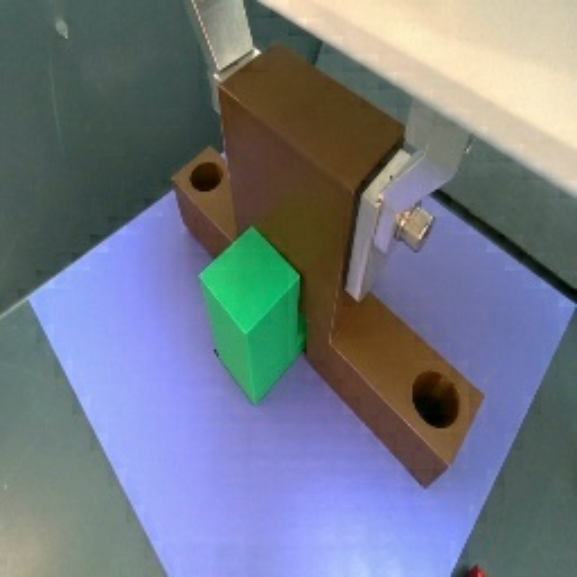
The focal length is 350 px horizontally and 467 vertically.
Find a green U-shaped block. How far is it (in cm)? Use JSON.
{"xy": [251, 294], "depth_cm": 14.2}
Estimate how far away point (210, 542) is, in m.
0.148
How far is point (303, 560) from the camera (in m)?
0.145
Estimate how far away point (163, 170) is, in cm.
31.8
